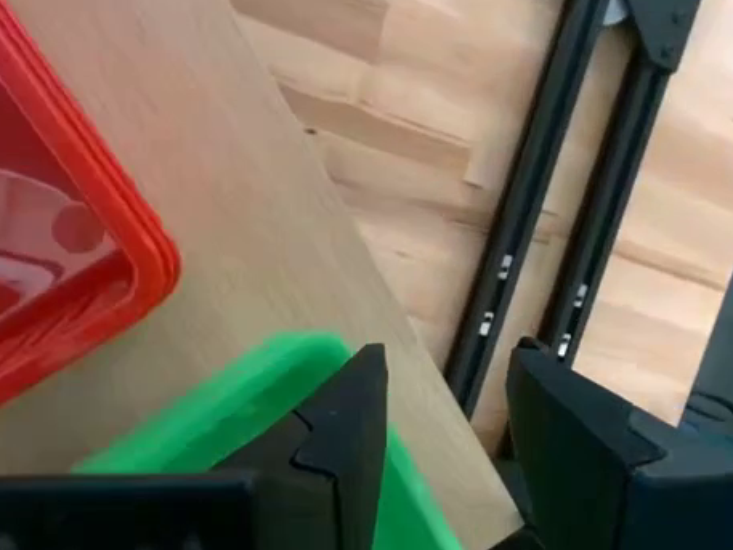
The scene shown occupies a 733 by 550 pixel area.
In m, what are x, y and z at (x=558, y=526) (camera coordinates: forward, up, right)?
(0.078, -0.039, 0.030)

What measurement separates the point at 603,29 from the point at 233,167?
273mm

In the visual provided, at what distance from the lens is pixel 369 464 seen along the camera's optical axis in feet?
0.256

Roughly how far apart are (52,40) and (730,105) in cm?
39.4

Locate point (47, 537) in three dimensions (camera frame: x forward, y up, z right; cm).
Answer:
(3.7, -1.8, -2.2)

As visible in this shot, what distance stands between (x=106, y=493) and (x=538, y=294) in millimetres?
326

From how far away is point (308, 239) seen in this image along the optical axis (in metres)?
0.161

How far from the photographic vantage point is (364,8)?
29.6cm

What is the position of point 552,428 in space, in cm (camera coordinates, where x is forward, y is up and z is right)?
(8.0, -2.4, 2.9)

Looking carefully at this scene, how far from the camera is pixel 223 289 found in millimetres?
157

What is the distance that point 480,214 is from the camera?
323 millimetres

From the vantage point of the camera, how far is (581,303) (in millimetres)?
333

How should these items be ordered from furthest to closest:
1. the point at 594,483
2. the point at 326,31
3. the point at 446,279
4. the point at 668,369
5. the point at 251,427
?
the point at 668,369
the point at 446,279
the point at 326,31
the point at 251,427
the point at 594,483

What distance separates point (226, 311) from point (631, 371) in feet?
1.011

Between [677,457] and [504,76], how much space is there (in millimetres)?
296

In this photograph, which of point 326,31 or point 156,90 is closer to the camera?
point 156,90

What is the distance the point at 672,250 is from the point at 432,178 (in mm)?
181

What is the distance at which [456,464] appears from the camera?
0.178 meters

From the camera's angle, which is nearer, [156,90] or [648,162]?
[156,90]

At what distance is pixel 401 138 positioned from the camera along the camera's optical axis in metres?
0.309

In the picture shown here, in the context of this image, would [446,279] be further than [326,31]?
Yes

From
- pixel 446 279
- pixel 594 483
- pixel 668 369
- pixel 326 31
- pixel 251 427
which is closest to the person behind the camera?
pixel 594 483

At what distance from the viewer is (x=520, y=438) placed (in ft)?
0.306
